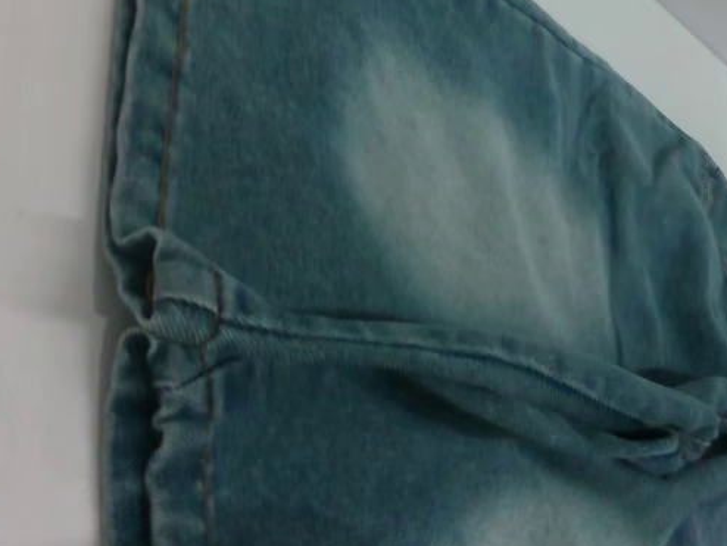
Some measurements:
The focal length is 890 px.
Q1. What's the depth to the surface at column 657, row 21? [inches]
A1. 22.0

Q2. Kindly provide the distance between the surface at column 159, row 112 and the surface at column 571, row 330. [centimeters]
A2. 20.2

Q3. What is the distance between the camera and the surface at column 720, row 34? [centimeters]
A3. 61.5

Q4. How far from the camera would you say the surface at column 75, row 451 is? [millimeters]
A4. 184

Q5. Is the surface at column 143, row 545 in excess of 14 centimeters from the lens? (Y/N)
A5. Y

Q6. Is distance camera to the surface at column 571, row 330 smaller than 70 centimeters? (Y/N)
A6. Y

